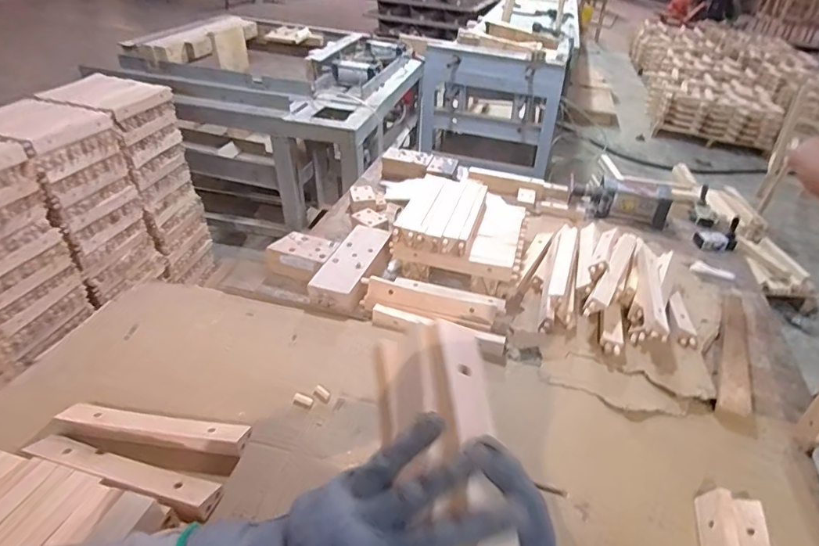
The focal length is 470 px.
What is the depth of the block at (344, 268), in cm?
97.6
